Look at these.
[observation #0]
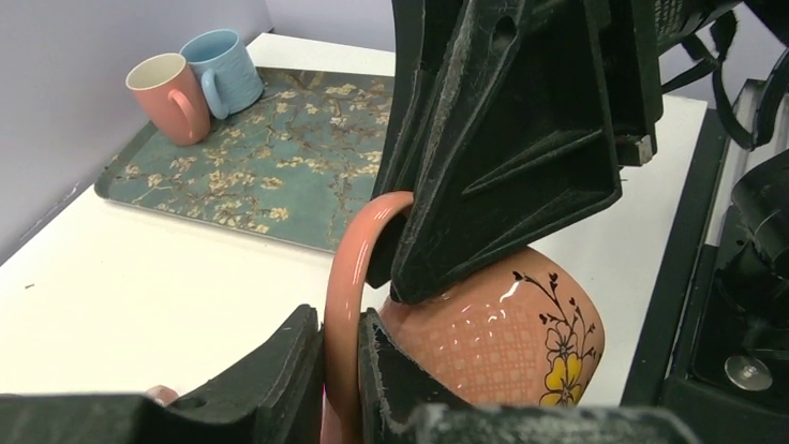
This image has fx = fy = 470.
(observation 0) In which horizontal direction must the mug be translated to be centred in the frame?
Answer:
right
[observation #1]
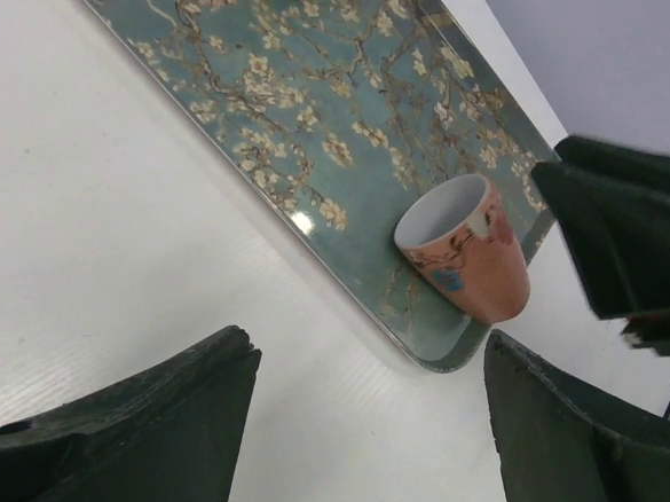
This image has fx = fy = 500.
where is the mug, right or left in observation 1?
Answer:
right
